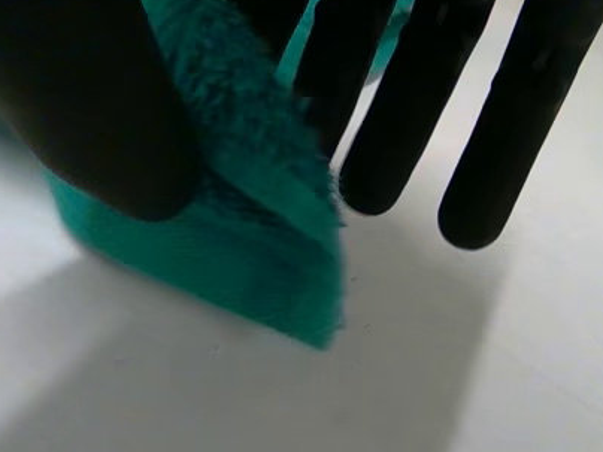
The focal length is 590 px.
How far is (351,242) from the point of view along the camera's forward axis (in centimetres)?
17.5

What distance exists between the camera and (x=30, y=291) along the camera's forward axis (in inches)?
5.22

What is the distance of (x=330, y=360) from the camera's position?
14.4 cm

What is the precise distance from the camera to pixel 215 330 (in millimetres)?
140

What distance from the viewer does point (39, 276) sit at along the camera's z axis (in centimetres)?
13.6

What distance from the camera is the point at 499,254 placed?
0.191 m

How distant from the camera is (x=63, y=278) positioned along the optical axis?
138 mm
